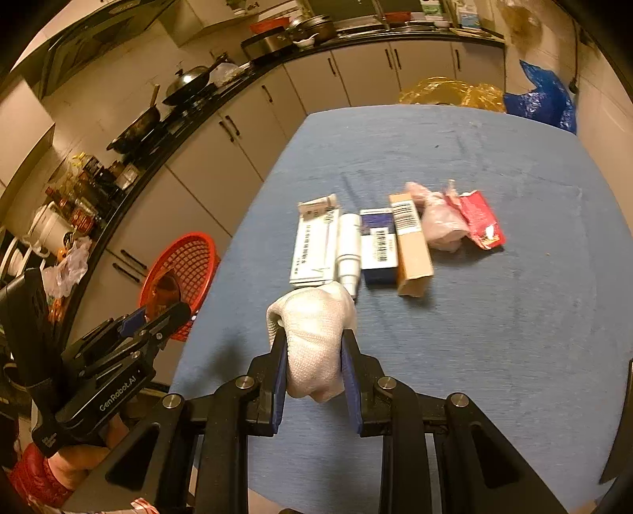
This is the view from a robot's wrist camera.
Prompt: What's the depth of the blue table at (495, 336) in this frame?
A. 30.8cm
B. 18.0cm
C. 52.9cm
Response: B

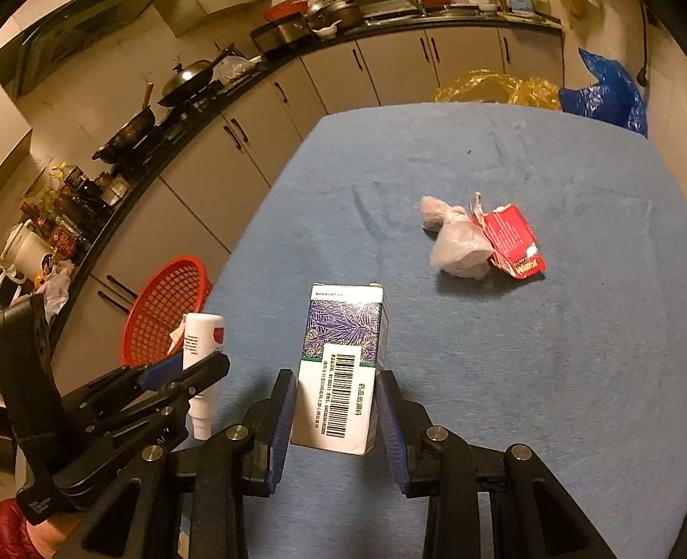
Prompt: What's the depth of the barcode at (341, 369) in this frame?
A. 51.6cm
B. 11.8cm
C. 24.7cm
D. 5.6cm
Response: B

